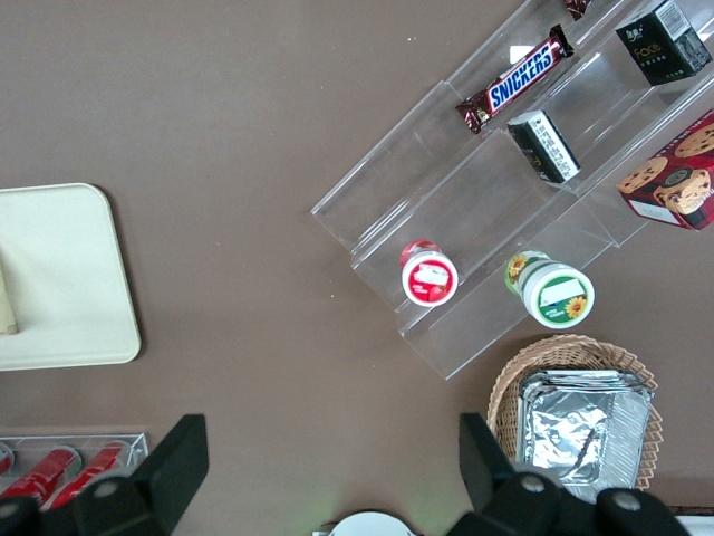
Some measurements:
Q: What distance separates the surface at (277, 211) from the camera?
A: Roughly 59.5 centimetres.
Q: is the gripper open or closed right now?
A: the gripper is open, with its two black fingers spread apart.
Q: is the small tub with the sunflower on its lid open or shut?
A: shut
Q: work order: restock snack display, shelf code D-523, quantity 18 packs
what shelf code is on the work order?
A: D-523
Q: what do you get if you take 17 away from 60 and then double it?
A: you get 86, since 60 minus 17 is 43 and twice 43 is 86.
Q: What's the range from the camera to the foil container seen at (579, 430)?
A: Roughly 60.3 centimetres.
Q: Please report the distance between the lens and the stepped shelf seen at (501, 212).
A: Roughly 58.8 centimetres.
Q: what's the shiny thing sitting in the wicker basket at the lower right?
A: a foil-wrapped package
